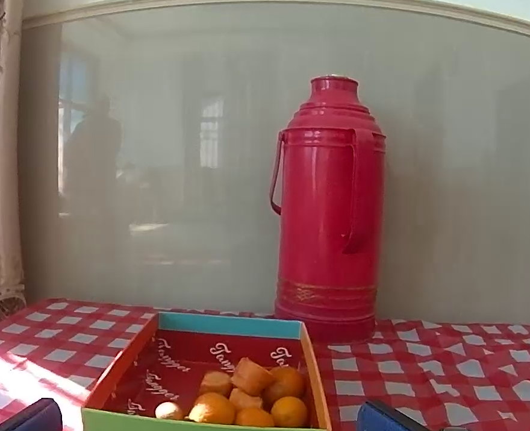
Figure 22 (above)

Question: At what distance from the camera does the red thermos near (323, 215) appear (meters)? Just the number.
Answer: 0.572

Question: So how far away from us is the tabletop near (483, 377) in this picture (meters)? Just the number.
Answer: 0.463

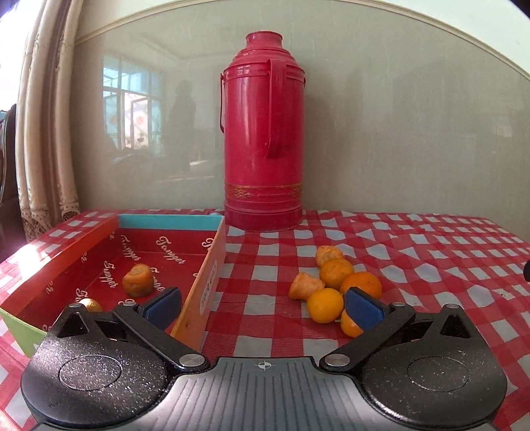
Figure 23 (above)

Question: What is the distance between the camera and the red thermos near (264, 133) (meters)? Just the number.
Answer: 0.360

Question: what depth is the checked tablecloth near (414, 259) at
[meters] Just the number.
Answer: 0.305

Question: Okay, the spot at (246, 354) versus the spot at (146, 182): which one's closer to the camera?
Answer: spot at (246, 354)

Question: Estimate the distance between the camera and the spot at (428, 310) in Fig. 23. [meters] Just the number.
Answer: 0.210

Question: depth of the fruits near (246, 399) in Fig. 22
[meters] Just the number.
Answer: 0.349

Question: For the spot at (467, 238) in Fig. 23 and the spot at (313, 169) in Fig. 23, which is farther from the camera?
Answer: spot at (313, 169) in Fig. 23

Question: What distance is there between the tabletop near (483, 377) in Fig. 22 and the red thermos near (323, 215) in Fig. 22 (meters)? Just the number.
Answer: 0.283

